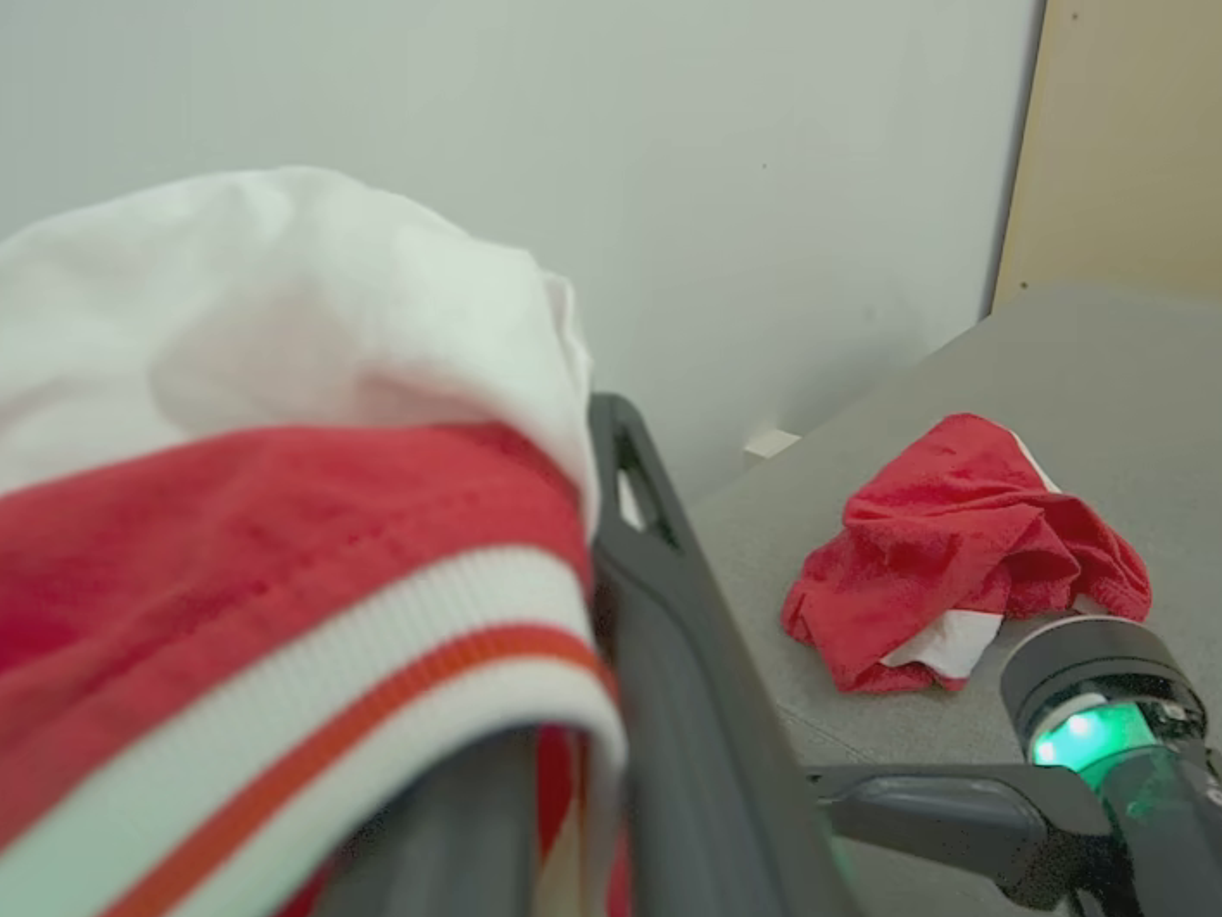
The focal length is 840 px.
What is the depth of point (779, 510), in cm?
67.8
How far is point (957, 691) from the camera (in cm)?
49.2
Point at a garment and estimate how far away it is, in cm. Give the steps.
Pixel: (965, 548)
Opposite edges: (853, 692), (1065, 494)
Span in the image = sqrt((1065 - 853)**2 + (692 - 494)**2) = 290 px
Actual span ~ 17.4 cm
Depth = focal length * actual span / span in the image = 840 * 17.4 / 290 = 50.4 cm
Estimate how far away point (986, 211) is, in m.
1.539
